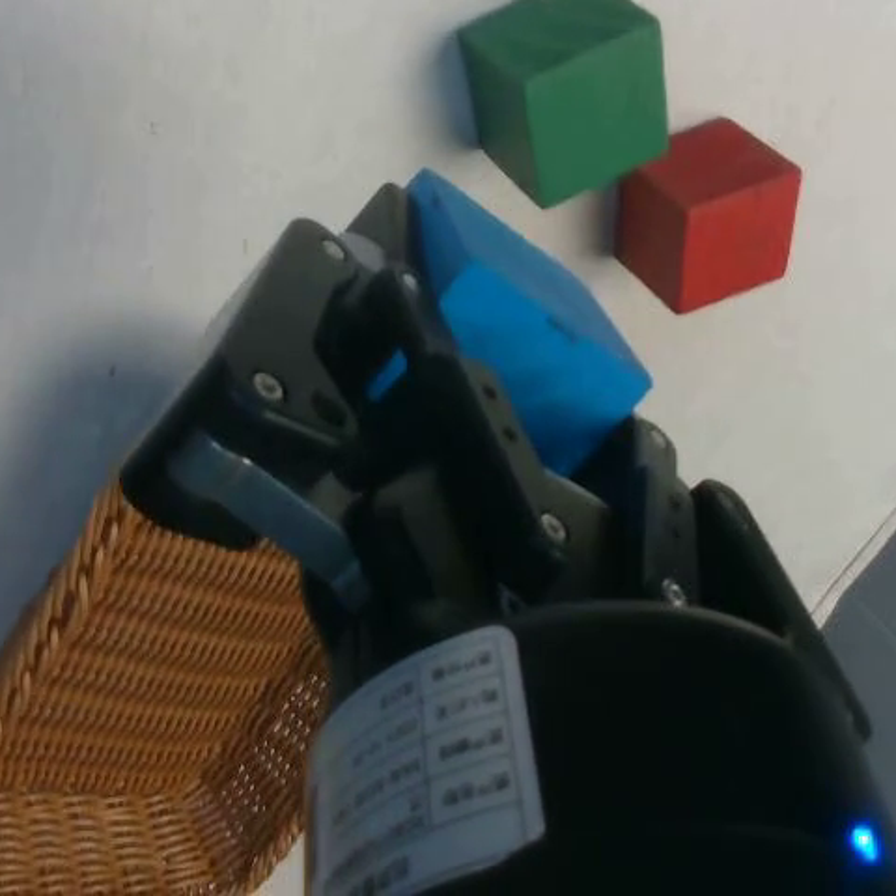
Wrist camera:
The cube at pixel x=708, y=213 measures 7.5 cm across.
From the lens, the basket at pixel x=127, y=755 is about 55.8 cm away.
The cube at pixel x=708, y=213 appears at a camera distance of 41.9 cm.
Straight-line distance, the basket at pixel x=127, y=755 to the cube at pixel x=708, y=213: 36.2 cm.
